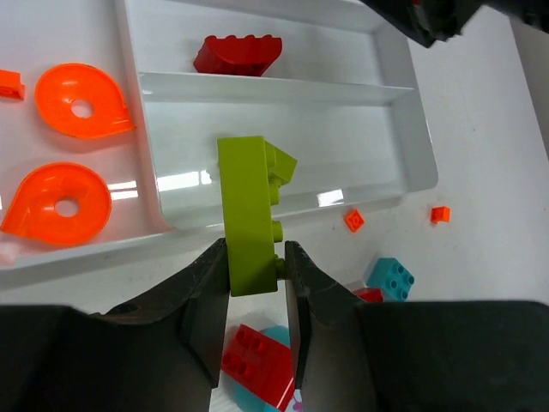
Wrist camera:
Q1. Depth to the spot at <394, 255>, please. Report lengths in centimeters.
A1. Around 33 cm

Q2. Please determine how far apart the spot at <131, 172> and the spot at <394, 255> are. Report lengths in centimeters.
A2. Around 25 cm

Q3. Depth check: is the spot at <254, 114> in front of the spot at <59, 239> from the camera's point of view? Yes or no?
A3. No

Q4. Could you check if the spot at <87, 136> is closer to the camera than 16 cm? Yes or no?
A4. No

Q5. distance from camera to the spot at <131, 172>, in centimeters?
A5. Around 22 cm

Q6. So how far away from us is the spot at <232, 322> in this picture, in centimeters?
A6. Around 24 cm

